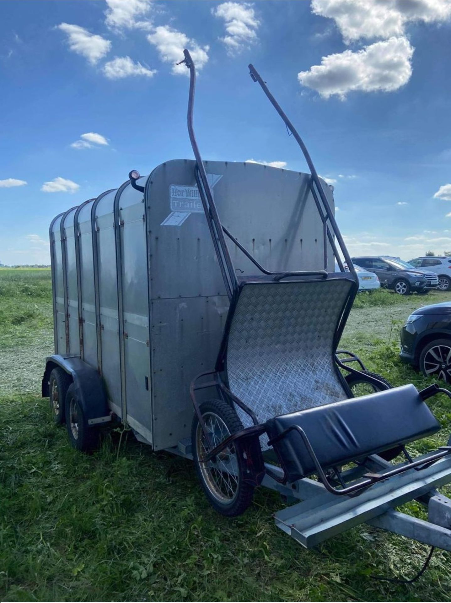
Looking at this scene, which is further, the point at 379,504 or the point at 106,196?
the point at 106,196

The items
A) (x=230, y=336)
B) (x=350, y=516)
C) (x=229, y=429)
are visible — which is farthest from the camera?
(x=230, y=336)

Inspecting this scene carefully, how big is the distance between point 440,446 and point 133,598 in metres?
3.36

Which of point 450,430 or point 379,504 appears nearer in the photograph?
point 379,504

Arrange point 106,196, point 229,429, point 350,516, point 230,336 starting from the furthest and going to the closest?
point 106,196, point 230,336, point 229,429, point 350,516

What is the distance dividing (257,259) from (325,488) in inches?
82.7

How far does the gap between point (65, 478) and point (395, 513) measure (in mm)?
3004

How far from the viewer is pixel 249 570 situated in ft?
9.70

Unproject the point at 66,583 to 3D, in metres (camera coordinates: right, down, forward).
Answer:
(-1.03, 1.82, 2.91)

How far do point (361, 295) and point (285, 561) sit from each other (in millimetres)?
16460

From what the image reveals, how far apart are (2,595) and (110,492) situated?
3.45 feet

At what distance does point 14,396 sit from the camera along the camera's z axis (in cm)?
688

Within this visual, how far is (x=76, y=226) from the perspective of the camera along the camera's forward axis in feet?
17.8

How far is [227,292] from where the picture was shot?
3719mm

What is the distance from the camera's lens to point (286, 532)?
97.2 inches

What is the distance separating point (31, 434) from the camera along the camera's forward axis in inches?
208

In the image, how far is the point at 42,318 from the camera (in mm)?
15352

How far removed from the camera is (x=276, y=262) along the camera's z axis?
4262mm

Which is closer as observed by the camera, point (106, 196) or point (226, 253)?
point (226, 253)

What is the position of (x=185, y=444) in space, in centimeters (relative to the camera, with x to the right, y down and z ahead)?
(-33, 118, 374)

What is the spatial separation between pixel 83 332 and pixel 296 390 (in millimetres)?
2807

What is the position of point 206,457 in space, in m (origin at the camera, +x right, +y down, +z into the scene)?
(-0.13, 1.12, 3.23)

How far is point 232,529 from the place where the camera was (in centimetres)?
338
